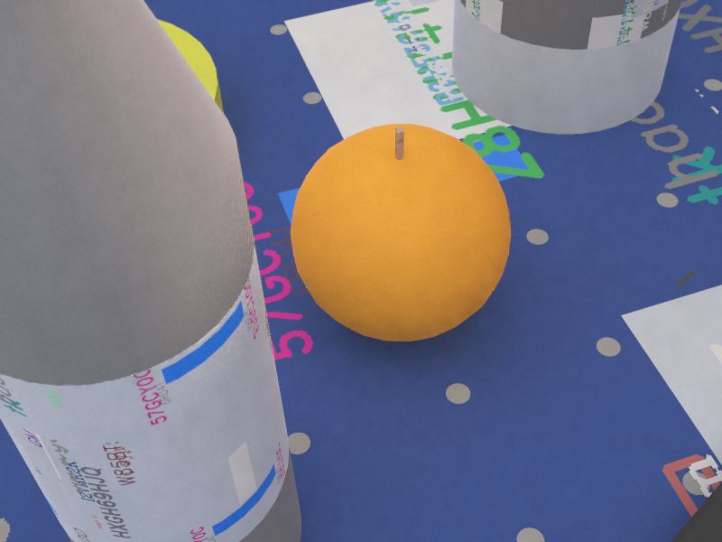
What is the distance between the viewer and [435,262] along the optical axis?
27.5cm

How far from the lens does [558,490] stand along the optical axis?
280 millimetres

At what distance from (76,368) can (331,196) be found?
12.8 centimetres

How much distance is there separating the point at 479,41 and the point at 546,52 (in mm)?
29

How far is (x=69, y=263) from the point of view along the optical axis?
150 millimetres

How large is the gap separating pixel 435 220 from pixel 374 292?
0.027 metres

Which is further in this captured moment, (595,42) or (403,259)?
(595,42)

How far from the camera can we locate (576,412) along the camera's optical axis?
29.7cm

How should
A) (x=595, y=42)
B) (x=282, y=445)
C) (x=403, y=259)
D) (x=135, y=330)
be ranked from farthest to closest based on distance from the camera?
(x=595, y=42) → (x=403, y=259) → (x=282, y=445) → (x=135, y=330)

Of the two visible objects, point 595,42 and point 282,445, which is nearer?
point 282,445

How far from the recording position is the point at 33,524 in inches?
10.98

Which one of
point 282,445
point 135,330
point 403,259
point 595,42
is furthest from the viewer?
point 595,42

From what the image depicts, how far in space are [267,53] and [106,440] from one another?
0.273 meters

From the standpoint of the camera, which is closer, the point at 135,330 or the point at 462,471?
the point at 135,330

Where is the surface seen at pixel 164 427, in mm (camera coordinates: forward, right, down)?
(185, -37, 30)

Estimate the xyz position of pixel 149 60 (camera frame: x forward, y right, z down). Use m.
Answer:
(0.149, -0.033, -0.032)

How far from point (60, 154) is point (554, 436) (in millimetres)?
193

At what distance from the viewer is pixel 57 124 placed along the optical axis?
0.140 m

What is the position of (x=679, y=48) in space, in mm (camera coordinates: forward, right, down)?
(417, 136, -95)

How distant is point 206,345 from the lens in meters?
0.178

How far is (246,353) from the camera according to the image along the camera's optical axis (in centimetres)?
19.3

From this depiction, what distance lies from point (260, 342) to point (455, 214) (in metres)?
0.095

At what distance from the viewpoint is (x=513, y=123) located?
0.386 meters
